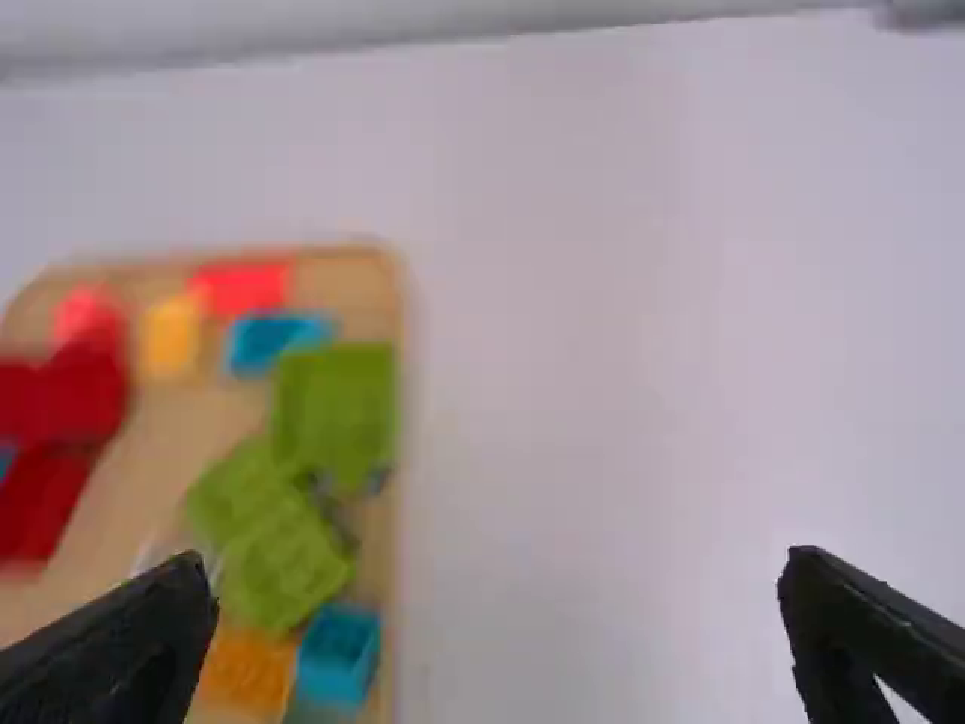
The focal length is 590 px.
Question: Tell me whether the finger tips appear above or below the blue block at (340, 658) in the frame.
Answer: above

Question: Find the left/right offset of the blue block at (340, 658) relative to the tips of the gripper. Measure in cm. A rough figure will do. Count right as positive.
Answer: -7

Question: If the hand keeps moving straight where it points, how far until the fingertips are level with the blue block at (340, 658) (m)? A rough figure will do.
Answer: 0.11

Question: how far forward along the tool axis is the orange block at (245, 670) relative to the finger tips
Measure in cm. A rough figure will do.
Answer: 11

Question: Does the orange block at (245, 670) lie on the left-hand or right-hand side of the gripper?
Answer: left

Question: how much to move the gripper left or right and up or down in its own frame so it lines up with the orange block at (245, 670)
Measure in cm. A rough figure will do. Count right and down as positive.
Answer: (-12, 17)

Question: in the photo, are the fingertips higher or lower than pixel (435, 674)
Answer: higher

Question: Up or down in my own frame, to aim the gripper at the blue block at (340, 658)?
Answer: down

